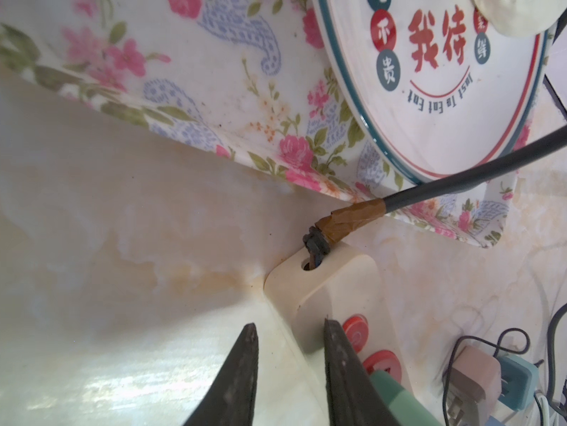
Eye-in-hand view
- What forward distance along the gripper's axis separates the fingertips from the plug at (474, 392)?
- 0.048 m
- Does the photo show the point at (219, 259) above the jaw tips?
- yes
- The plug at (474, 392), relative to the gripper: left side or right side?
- right
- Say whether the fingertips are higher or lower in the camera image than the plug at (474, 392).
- higher
